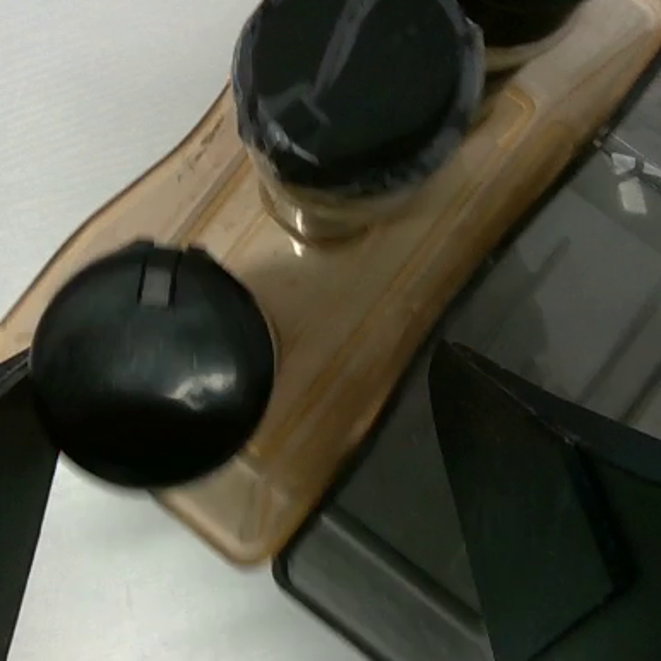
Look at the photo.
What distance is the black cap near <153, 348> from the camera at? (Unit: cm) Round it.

11 centimetres

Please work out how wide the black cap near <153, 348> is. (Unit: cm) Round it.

4 centimetres

